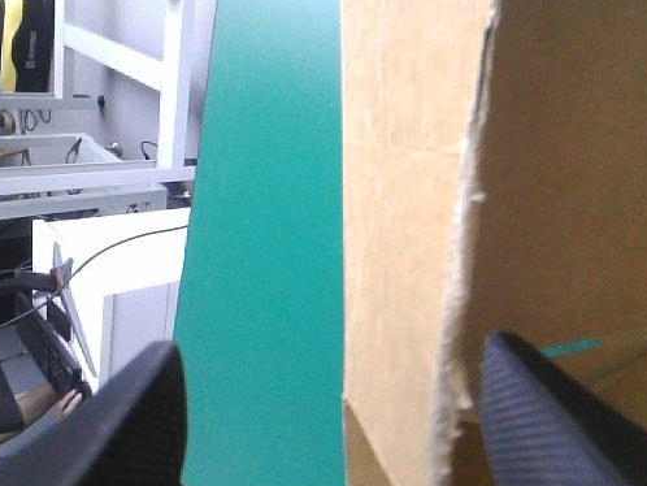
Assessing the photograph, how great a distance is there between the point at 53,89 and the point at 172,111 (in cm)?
143.2

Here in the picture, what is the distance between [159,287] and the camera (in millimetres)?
1591

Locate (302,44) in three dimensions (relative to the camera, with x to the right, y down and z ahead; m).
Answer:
(-0.016, -0.148, 0.473)

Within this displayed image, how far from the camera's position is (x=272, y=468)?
0.545m

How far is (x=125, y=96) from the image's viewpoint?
279.3 centimetres

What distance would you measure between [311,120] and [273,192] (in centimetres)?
7.4

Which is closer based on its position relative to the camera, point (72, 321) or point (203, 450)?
point (203, 450)

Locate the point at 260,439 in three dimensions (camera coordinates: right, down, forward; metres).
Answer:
(-0.053, 0.167, 0.555)

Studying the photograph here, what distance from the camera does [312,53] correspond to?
0.465 metres

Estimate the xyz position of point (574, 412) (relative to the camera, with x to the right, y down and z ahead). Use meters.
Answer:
(0.034, 0.023, 0.089)

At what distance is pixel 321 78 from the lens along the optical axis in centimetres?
46.0

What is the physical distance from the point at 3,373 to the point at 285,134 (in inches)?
51.78

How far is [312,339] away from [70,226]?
154.6 cm

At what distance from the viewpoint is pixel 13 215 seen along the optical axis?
205.7 centimetres

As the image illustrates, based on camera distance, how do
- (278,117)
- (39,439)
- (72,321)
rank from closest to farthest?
(39,439) < (278,117) < (72,321)

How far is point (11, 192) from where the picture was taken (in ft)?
6.351

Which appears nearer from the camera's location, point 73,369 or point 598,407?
point 598,407

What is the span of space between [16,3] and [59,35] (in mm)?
279

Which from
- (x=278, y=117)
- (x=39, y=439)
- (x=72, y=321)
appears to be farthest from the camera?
(x=72, y=321)

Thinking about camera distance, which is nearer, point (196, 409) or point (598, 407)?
point (598, 407)

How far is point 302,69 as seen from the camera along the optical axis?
0.475 m

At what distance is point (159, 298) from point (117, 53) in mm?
1334

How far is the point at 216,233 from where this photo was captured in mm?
586
